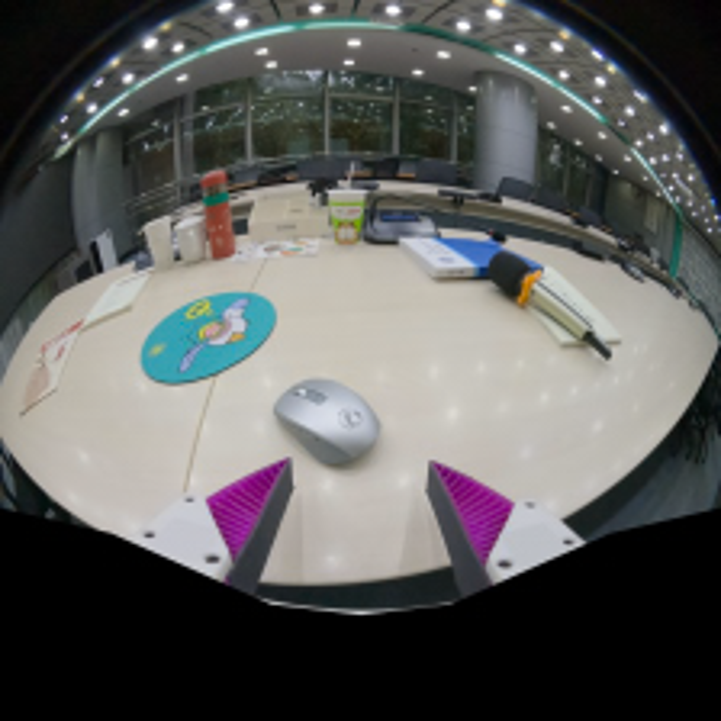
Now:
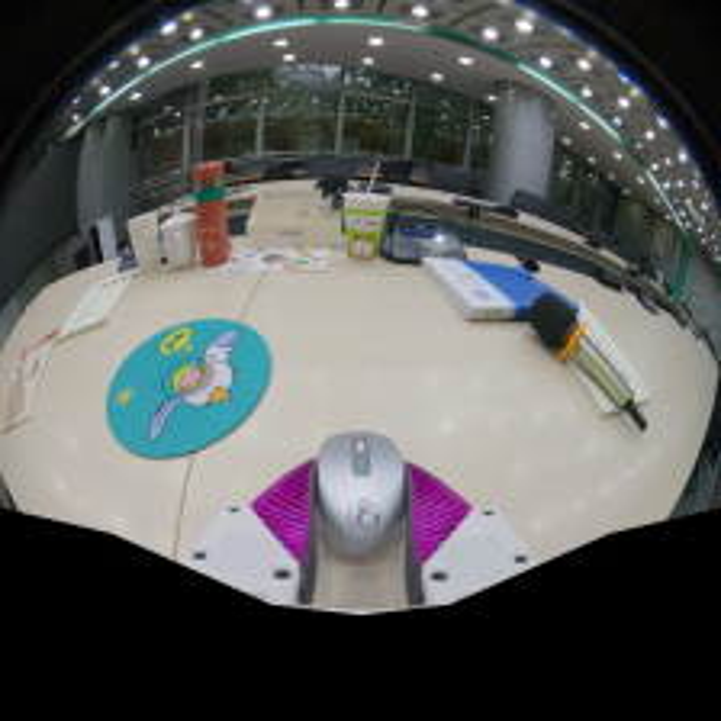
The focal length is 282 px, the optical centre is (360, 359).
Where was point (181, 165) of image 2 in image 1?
[174, 178]
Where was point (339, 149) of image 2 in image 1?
[328, 151]
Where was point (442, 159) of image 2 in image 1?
[430, 153]
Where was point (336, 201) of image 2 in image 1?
[323, 198]
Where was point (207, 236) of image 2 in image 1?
[216, 234]
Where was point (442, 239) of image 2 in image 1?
[418, 222]
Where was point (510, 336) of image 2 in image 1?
[473, 291]
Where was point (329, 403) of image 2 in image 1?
[319, 335]
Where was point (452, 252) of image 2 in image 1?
[427, 233]
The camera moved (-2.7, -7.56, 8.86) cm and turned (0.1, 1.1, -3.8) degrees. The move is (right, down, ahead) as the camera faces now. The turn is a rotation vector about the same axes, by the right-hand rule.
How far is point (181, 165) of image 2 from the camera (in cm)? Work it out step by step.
Same point in image 1: (174, 178)
Lens distortion: too large to triangulate
Depth by eye ≈ 324.2 cm
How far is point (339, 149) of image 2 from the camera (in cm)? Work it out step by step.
Same point in image 1: (328, 151)
Lens distortion: too large to triangulate
Depth by eye ≈ 394.1 cm
